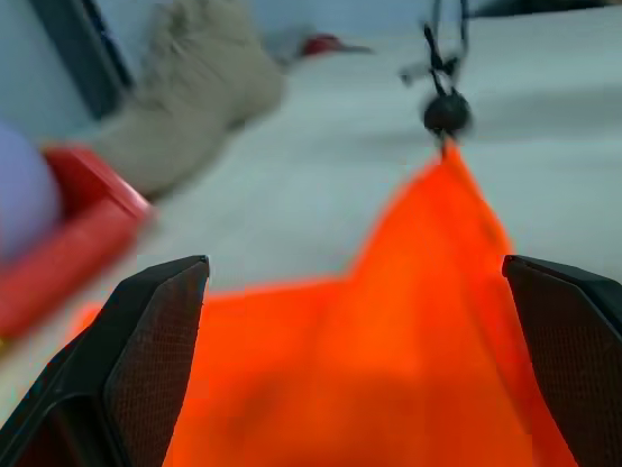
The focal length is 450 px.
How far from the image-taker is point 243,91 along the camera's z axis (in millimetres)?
453

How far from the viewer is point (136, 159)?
354 millimetres

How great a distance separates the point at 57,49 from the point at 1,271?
0.820 meters

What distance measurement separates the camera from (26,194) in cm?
27.7

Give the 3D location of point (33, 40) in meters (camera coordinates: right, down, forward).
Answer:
(-0.547, -0.380, 0.873)

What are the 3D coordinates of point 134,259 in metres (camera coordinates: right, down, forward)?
(-0.126, 0.019, 0.316)

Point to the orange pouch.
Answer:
(405, 394)

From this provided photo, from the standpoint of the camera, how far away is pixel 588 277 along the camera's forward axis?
76mm

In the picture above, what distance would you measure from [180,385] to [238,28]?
42.7cm

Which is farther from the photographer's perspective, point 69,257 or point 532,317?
point 69,257

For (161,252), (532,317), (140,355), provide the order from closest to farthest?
(140,355) → (532,317) → (161,252)

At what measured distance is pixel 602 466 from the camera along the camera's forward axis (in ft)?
0.221

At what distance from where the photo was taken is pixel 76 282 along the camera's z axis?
0.929 ft

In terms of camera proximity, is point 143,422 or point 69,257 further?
point 69,257

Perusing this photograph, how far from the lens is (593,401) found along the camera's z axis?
0.228 feet

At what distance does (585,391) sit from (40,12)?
1.077m

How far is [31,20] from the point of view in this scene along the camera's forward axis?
86.7cm
